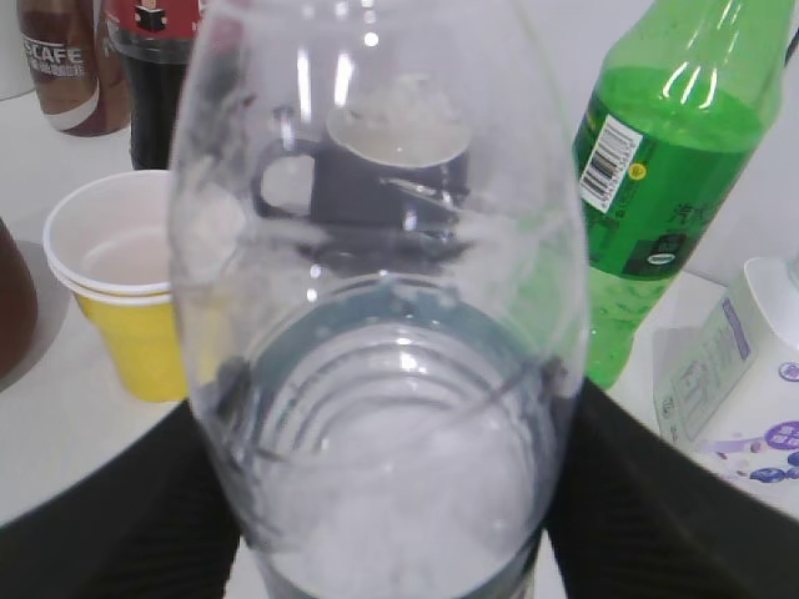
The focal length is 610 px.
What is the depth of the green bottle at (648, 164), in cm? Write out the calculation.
Physical size ≈ 5.8 cm
Endpoints: (580, 123), (719, 207)
Apparent size = √((719 - 580)² + (207 - 123)²) = 162 px
Distance from the camera = focal length × physical size / apparent size = 610 × 5.8 / 162 = 21.8 cm
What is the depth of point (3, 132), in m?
0.417
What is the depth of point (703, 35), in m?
0.194
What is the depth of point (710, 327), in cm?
27.4
